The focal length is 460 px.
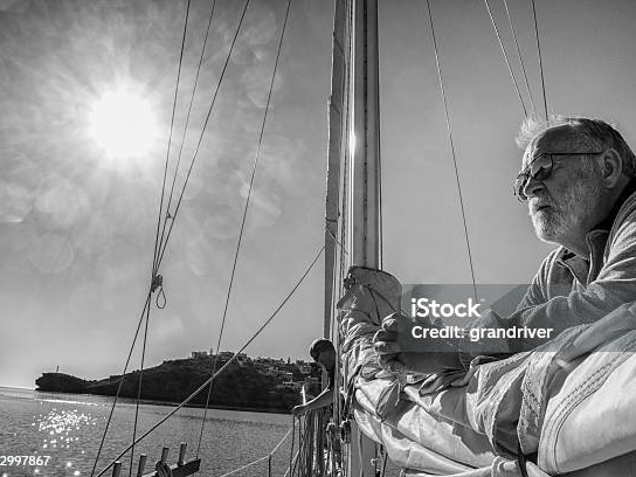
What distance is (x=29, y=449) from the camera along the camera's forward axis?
39875mm

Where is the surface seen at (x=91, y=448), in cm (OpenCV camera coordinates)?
(-2106, 1958, 4386)

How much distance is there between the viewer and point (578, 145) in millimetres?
1129

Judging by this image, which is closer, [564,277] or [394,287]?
[564,277]

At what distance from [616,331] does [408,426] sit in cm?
79

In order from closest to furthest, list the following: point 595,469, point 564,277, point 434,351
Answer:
point 595,469, point 434,351, point 564,277

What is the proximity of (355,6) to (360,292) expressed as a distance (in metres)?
2.22

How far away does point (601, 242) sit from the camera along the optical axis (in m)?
1.10

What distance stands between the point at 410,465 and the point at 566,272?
0.71 meters

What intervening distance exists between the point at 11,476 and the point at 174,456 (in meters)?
20.1

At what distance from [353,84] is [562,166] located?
211 centimetres

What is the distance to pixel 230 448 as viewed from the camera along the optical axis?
48.1 metres

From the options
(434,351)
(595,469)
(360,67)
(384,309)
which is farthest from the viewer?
(360,67)

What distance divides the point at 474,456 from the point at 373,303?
1446 millimetres

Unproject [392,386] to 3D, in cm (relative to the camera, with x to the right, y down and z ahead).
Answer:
(24, 47, 146)

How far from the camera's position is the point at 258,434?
6262cm

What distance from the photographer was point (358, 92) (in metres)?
3.01

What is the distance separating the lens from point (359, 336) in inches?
80.5

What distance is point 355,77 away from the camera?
3.04m

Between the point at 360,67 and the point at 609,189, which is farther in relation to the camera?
the point at 360,67

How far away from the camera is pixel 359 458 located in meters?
2.51

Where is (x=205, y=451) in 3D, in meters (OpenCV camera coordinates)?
(-10.89, 20.68, 45.21)
